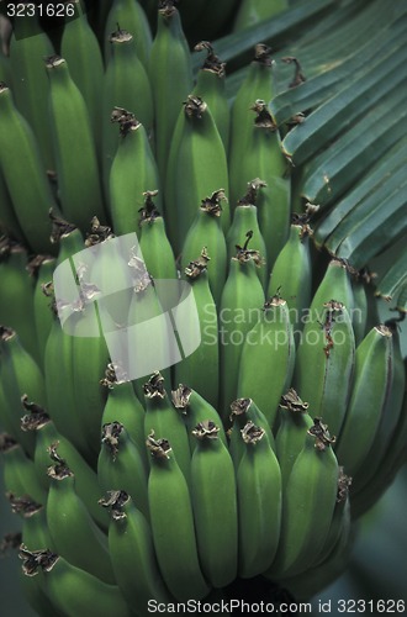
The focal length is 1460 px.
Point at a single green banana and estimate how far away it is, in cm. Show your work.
Position in the image: (238, 318)
Edges: (223, 420), (248, 232)
Apparent size = sqrt((248 - 223)^2 + (420 - 232)^2) = 190 px
True size: about 13.0 cm
Distance = focal length * true size / apparent size = 1460 * 13.0 / 190 = 99.9 cm
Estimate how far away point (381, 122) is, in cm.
107.4
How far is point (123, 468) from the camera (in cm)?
97.7
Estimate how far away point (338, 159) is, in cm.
105.2
